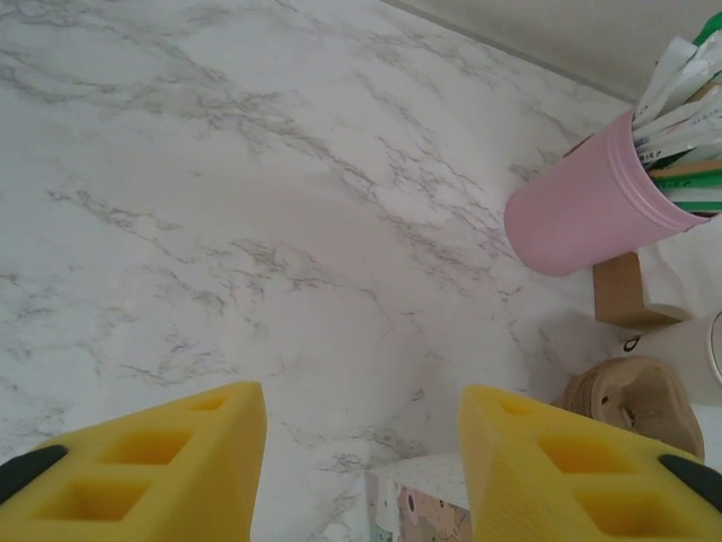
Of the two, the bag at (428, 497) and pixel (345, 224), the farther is pixel (345, 224).
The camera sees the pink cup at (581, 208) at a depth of 0.37 meters.
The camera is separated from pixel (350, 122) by 0.44 meters.
